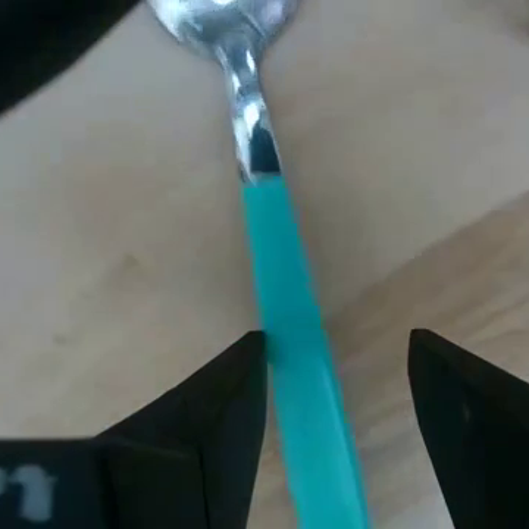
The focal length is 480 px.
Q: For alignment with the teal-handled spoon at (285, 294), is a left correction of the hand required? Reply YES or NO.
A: YES
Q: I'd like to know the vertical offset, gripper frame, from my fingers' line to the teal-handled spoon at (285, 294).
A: Go 11mm up.
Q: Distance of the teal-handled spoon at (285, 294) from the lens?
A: About 113mm from the camera.
